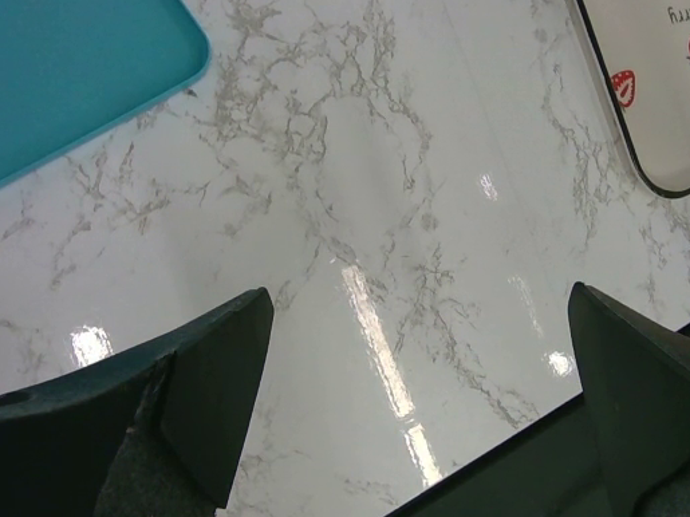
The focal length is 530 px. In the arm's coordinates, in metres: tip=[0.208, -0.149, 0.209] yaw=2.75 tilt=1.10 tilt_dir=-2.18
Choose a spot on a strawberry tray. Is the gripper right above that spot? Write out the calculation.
Strawberry tray: at (655, 83)
Where the gripper would land: (298, 312)
Error right in the image ~ 0.317 m
Error up in the image ~ 0.211 m
Image right, in the arm's axes = (cos(yaw), sin(yaw)) = (cos(2.75), sin(2.75)) = (-0.924, 0.382)
Image up, in the arm's axes = (-sin(yaw), cos(yaw)) = (-0.382, -0.924)
Move = error right * image right + error up * image up = 0.317 * (-0.924, 0.382) + 0.211 * (-0.382, -0.924) = (-0.374, -0.074) m
Target = tip + move = (0.208, -0.149) + (-0.374, -0.074) = (-0.166, -0.223) m
Length of the move = sqrt((-0.374)**2 + (-0.074)**2) = 0.381 m
Lined up (within 0.02 m)? 0.381 >= 0.02, so no
